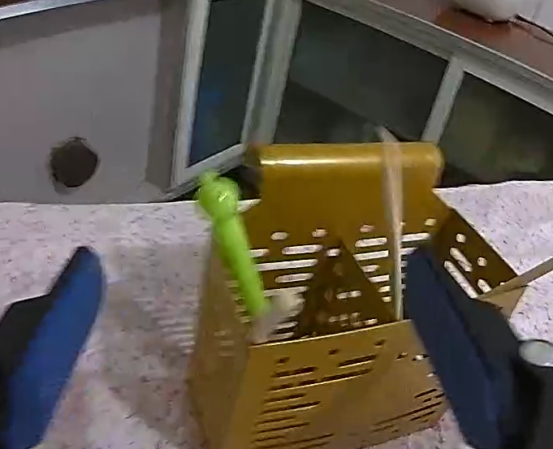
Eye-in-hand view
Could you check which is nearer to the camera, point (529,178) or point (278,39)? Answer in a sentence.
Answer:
Point (529,178) is the nearer one.
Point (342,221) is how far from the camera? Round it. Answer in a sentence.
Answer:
Its depth is about 25 centimeters.
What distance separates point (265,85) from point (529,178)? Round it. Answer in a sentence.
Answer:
The distance is about 78 centimeters.
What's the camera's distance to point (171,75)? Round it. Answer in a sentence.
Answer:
The depth is 117 centimeters.
